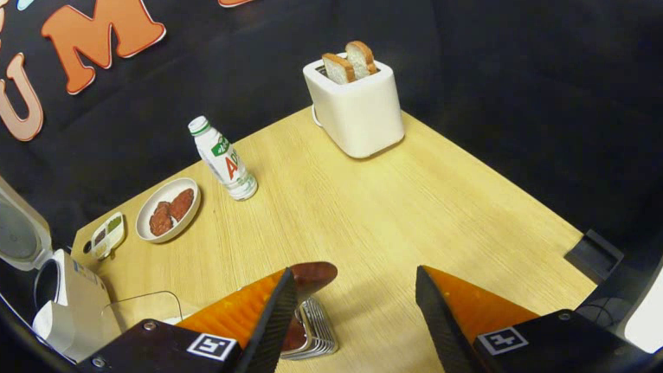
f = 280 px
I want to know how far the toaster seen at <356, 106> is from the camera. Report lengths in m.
0.430
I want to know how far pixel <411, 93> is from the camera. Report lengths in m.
0.890
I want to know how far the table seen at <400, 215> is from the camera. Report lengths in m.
0.404
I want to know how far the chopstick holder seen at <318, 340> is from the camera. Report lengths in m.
0.236
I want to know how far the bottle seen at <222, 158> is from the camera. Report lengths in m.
0.481
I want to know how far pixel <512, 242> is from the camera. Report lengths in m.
0.301
